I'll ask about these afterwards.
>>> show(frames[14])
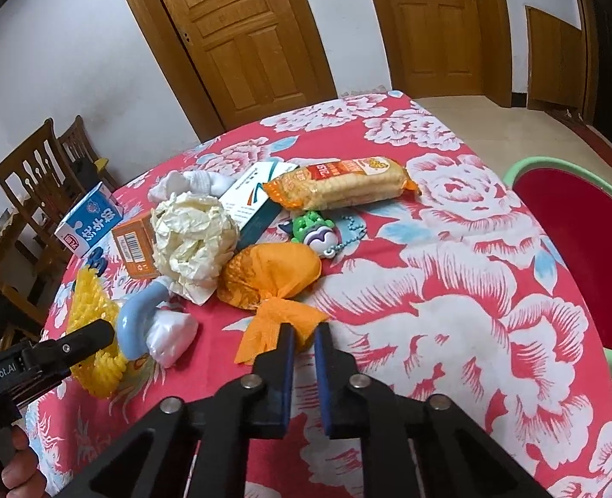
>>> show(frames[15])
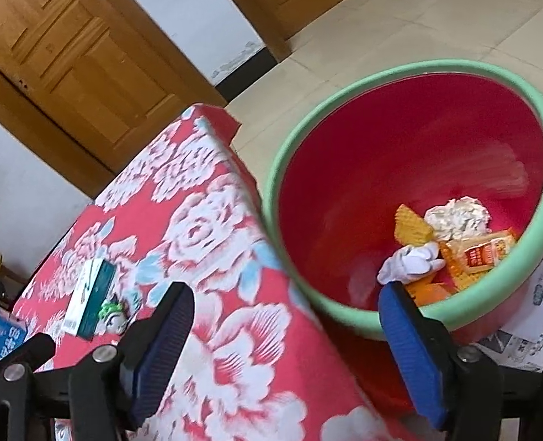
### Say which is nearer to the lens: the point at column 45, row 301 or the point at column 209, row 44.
The point at column 45, row 301.

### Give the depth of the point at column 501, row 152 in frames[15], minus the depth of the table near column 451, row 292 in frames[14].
153mm.

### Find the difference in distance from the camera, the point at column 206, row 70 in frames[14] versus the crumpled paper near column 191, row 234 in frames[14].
1353mm.

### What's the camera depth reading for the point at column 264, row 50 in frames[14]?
1380mm.

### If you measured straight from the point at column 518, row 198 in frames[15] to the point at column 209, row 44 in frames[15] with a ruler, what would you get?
1618mm.

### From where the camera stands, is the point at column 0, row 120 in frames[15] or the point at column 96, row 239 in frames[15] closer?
The point at column 96, row 239 in frames[15].

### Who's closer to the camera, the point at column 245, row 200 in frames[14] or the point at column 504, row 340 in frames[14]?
The point at column 504, row 340 in frames[14].

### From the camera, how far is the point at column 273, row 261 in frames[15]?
214mm.

